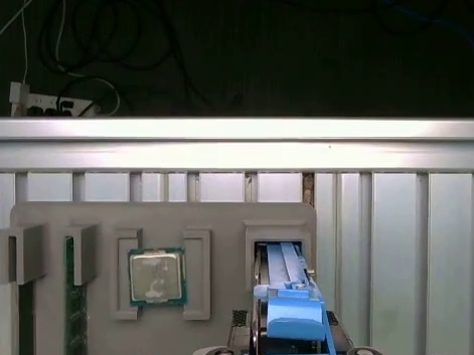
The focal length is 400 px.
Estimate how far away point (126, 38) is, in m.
1.096
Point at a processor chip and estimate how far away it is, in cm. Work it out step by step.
Location: (156, 278)
Endpoints: (128, 278), (184, 275)
Span in the image = sqrt((184 - 128)**2 + (278 - 275)**2) = 56 px
True span ~ 3.6 cm
Depth = focal length * true span / span in the image = 400 * 3.6 / 56 = 25.7 cm
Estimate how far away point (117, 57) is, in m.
1.098
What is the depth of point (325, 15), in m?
1.093
